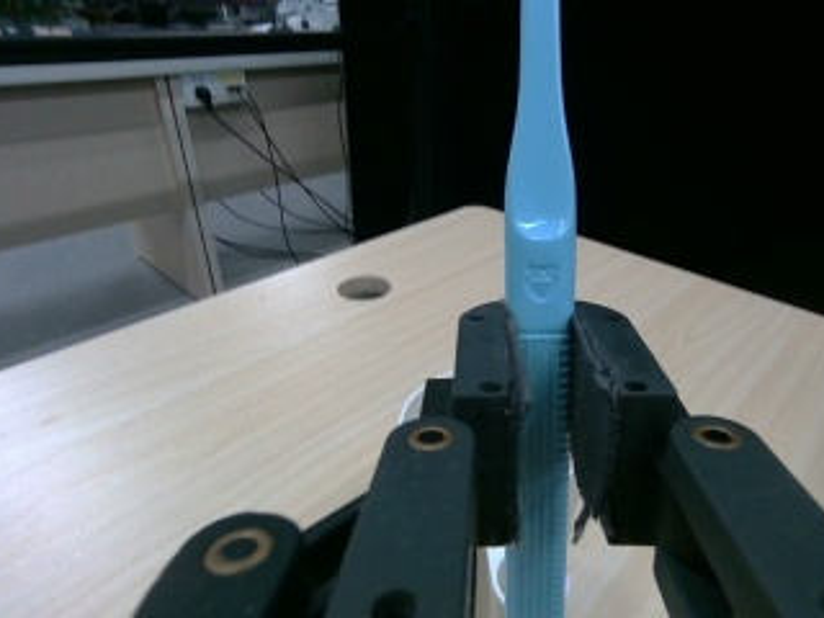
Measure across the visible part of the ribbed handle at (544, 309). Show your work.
Actual size ≈ 1.1 cm
Edge pixels: (511, 309), (572, 309)
Size in pixels = 572 - 511 = 61 px
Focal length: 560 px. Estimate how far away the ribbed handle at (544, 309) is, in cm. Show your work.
Depth = focal length · actual size / size in pixels = 560 · 1.1 / 61 = 10.1 cm
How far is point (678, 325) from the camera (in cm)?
48.2
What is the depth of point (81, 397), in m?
0.368
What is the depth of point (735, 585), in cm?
5.2
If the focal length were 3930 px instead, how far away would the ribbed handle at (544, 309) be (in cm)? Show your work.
Depth = focal length · actual size / size in pixels = 3930 · 1.1 / 61 = 70.9 cm
